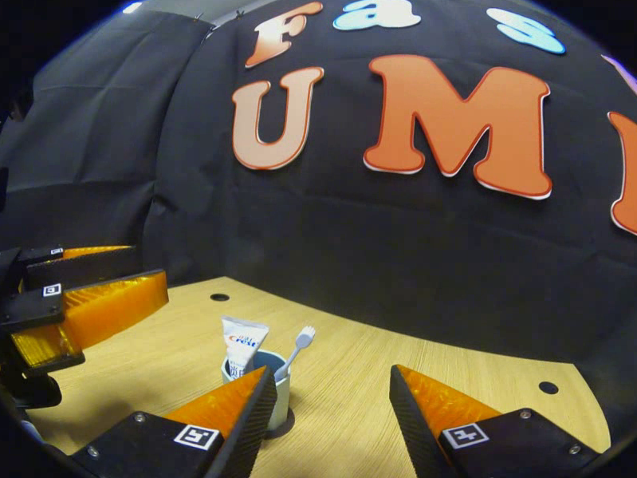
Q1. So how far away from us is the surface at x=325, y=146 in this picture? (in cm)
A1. Roughly 48.8cm.

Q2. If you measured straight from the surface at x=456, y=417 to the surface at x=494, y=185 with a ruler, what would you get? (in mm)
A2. Roughly 405mm.

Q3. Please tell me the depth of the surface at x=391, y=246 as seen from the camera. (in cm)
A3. Roughly 47.9cm.

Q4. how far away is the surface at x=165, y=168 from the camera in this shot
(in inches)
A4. Roughly 20.3in.

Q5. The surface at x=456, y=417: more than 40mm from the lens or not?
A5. Yes.

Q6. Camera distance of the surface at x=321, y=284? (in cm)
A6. Roughly 58.9cm.

